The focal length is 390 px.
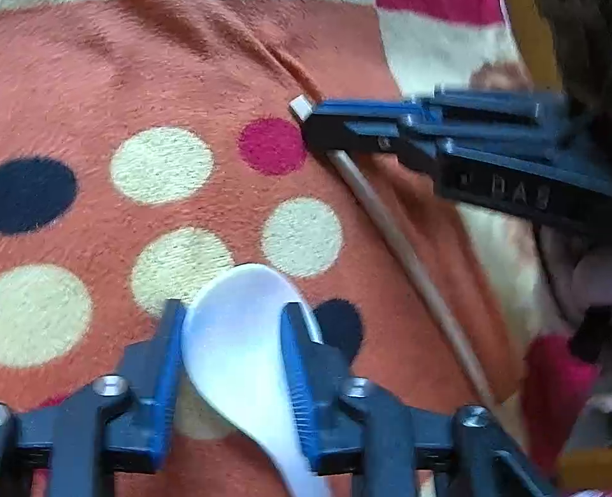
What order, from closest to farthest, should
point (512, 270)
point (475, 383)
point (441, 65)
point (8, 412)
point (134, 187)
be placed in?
point (8, 412)
point (134, 187)
point (475, 383)
point (512, 270)
point (441, 65)

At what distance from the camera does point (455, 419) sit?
0.080 metres

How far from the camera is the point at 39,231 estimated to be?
10.6 centimetres

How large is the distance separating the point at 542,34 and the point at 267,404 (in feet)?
3.320

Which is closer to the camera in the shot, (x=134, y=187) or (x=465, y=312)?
(x=134, y=187)

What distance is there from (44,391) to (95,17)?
0.498 feet

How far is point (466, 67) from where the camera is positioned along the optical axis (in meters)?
0.301

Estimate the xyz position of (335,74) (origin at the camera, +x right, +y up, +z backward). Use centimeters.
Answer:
(1.9, 9.5, -20.3)

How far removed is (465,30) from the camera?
0.302 m

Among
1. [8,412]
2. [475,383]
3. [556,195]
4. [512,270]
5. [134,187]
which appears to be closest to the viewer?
[8,412]

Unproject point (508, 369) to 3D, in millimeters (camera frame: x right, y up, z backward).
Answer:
(131, -76, -218)

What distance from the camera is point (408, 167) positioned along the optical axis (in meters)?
0.151

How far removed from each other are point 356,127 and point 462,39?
0.230 meters

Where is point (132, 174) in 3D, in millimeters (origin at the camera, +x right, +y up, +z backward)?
(-62, 27, -129)

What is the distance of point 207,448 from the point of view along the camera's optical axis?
0.388 feet

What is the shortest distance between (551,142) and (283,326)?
0.120 metres

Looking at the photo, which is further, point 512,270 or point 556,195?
point 512,270

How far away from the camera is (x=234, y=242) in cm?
14.4

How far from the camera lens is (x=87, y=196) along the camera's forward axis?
0.118m

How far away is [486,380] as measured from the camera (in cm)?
20.3

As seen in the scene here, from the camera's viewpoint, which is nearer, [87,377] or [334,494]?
[87,377]

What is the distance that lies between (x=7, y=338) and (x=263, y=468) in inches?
3.85
